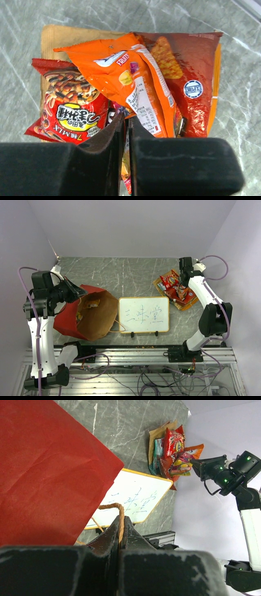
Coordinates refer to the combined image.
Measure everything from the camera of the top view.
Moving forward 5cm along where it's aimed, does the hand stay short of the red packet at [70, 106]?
nope

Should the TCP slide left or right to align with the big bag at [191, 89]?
Confirmed: right.

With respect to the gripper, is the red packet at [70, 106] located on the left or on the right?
Left, I think.

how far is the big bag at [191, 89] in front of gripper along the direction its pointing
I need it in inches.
The big bag at [191, 89]: 2.2in.

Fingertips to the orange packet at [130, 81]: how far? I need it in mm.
Roughly 38mm.

